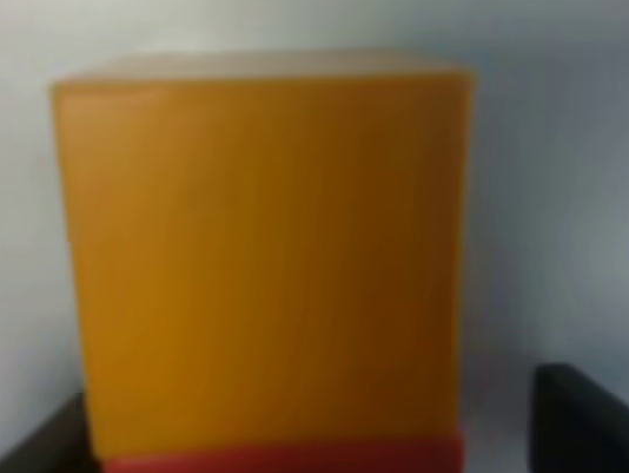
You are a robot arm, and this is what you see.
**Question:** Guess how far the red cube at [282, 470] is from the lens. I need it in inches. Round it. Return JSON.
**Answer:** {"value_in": 3}

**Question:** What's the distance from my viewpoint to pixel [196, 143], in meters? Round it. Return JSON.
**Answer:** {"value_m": 0.07}

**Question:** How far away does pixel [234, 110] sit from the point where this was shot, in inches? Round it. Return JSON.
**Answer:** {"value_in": 3}

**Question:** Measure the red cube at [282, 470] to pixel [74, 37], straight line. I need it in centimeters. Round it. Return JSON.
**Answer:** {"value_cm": 6}

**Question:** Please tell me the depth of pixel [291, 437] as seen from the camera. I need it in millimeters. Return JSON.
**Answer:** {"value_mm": 81}

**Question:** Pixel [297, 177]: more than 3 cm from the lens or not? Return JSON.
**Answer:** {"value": true}

